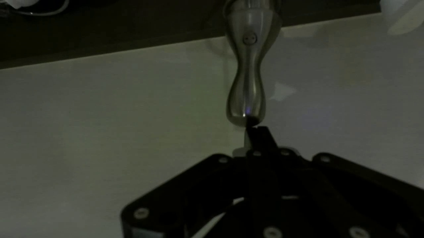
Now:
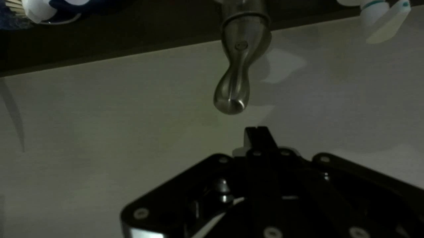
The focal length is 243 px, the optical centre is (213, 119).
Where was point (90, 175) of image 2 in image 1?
[66, 185]
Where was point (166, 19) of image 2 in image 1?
[161, 14]
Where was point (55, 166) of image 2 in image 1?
[26, 175]
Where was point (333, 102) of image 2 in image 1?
[345, 106]
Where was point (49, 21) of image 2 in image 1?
[30, 11]
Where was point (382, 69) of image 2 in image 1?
[398, 70]
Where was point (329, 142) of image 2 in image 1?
[341, 151]
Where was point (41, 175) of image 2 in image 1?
[9, 185]
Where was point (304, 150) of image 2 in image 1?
hidden
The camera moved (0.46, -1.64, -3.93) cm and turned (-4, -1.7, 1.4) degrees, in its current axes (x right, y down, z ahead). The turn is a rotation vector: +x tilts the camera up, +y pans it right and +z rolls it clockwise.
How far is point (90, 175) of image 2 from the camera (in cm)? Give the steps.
Same point in image 1: (66, 185)
Lens distortion: small
With the camera's turn undone = (66, 185) rotated by (4, 1.7, -1.4) degrees = (79, 169)
Disparity in x = 79 − 90 = -11 px
Pixels from centre = 79 − 213 = -134 px
Depth = (focal length × move right − pixels from centre × move ahead) / disparity = (243 × 0.46 − (-134) × (-3.93)) / (-11) = (111.78 − 526.62) / (-11) = -414.84 / (-11) = 37.7 cm
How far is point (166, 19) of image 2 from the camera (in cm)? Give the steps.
Same point in image 1: (161, 14)
Lens distortion: small
With the camera's turn undone = (161, 14) rotated by (4, 1.7, -1.4) degrees = (164, -5)
Disparity in y = -5 − 19 = -24 px
Pixels from centre = -5 − 119 = -124 px
Depth = (focal length × move down − pixels from centre × move ahead) / disparity = (243 × (-1.64) − (-124) × (-3.93)) / (-24) = (-398.52 − 487.32) / (-24) = -885.84 / (-24) = 36.9 cm
